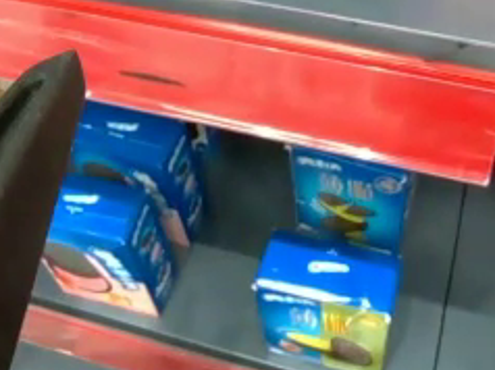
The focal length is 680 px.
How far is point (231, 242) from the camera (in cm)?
64.7
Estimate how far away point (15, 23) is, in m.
0.263
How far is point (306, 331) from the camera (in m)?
0.527
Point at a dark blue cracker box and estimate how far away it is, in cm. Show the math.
Position in the image: (329, 281)
Edge pixels: (254, 286), (390, 316)
Apparent size = √((390 − 254)² + (316 − 286)²) = 139 px
Actual size ≈ 9.8 cm
Depth = focal length × actual size ÷ apparent size = 680 × 9.8 ÷ 139 = 47.9 cm
